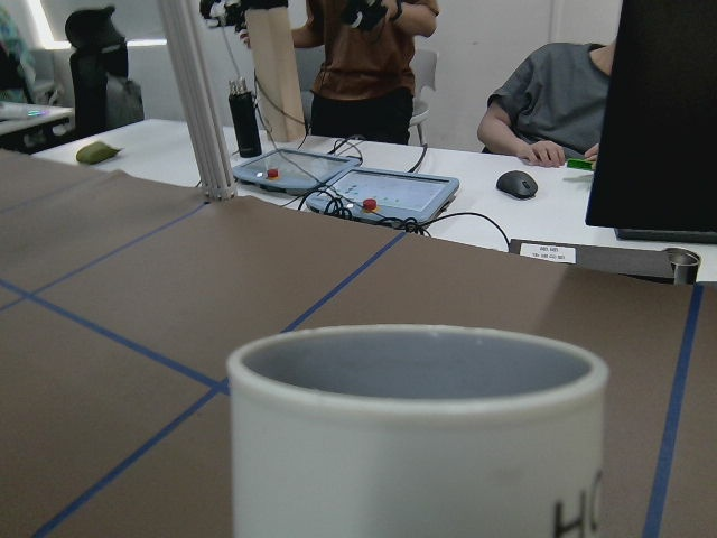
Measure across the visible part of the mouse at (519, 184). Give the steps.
Actual size ≈ 9.4 cm
Edge pixels: (501, 175), (536, 193)
Apparent size = √((536 − 501)² + (193 − 175)²) = 39 px
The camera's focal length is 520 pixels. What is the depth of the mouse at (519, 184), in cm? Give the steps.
Depth = focal length × actual size ÷ apparent size = 520 × 9.4 ÷ 39 = 125.3 cm
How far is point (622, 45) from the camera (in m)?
0.594
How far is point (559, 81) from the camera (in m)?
1.481
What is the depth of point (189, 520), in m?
0.412
